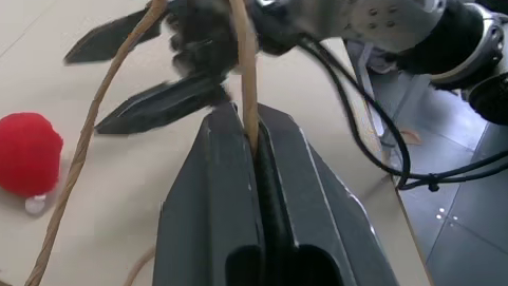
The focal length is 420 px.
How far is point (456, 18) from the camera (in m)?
0.291
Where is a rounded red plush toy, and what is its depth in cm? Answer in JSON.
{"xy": [18, 151], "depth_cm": 28.7}
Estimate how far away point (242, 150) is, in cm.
7.2
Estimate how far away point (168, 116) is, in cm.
24.8
